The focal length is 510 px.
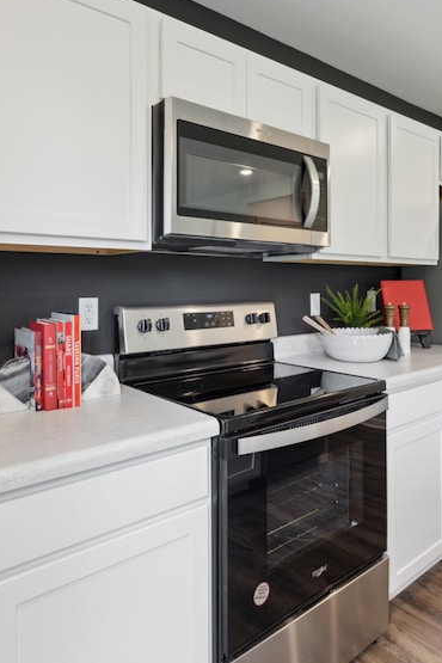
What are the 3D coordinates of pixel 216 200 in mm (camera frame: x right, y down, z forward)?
(-13, -434, 1640)

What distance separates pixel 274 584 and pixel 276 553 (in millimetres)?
82

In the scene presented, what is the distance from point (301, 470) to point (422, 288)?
67.4 inches

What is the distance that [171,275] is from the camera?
203 centimetres

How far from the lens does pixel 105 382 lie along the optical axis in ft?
5.29

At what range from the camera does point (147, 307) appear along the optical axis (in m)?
1.88

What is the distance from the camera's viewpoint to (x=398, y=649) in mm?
1860

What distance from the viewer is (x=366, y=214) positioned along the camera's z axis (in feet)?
7.70

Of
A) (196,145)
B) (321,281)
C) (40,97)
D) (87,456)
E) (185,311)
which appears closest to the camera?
(87,456)

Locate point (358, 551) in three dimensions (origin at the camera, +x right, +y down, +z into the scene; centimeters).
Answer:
(47, 73, 176)

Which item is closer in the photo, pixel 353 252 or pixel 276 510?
pixel 276 510

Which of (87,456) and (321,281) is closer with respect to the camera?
(87,456)

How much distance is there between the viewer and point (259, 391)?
173 cm

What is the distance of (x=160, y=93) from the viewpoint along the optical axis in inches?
62.6

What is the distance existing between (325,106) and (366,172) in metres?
0.39

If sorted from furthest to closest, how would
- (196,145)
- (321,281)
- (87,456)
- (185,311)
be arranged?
(321,281)
(185,311)
(196,145)
(87,456)

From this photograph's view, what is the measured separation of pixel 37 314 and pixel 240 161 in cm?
86

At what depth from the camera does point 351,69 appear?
8.84 ft

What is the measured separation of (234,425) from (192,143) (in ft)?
2.89

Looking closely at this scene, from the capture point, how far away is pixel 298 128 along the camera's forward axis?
2.00 m

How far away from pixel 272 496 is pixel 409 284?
1.78 metres

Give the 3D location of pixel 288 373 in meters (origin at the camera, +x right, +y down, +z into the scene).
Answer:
(0.27, 0.16, 2.05)

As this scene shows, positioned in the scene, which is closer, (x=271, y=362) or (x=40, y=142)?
(x=40, y=142)
